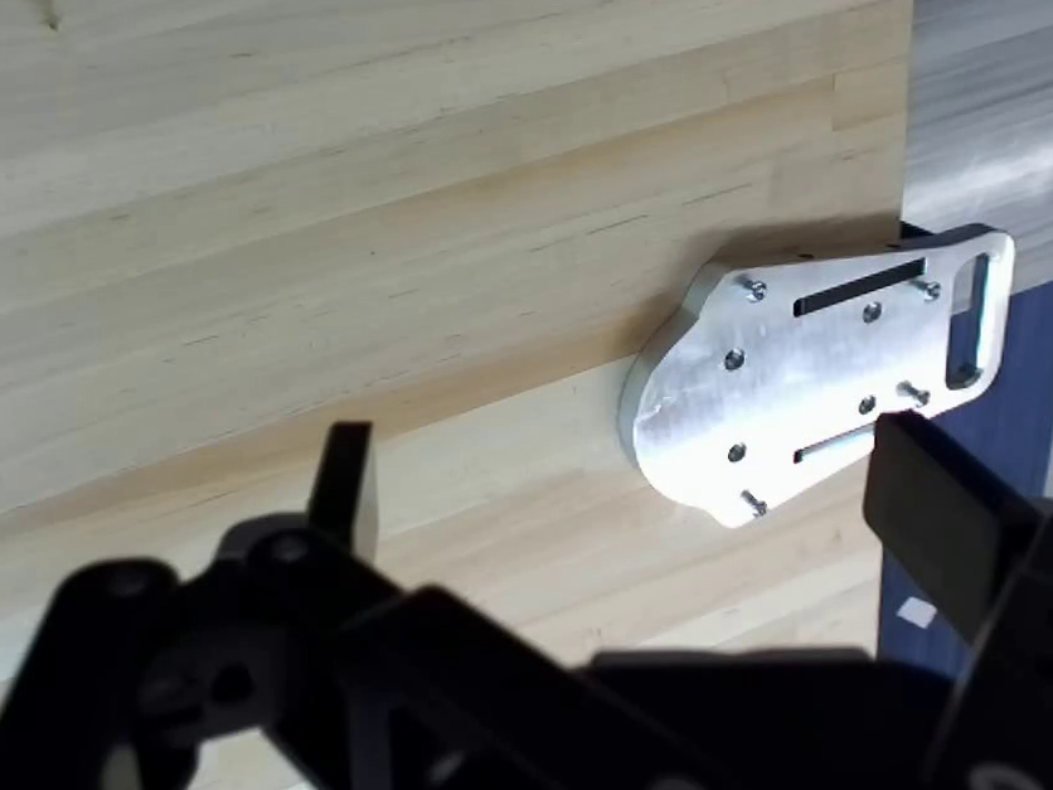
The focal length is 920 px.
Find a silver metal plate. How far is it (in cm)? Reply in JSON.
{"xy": [800, 345], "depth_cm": 54.0}
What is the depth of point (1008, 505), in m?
0.124
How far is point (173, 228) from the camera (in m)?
0.423
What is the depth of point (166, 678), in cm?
10.7
